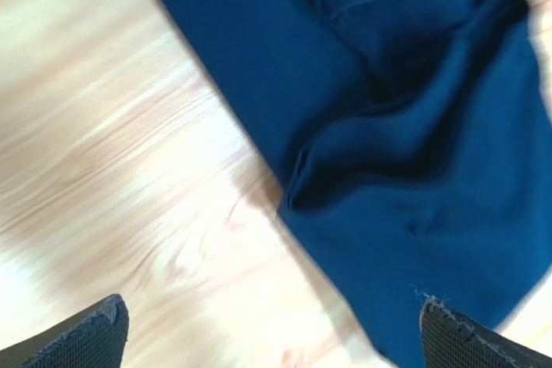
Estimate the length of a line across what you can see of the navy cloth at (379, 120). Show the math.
True size ≈ 16.6 cm
Endpoints: (277, 178), (528, 37)
Size in the image = √((528 − 277)² + (178 − 37)²) = 288 px
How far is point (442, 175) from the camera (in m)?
0.29
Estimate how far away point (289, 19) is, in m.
0.25
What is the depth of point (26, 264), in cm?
23.6
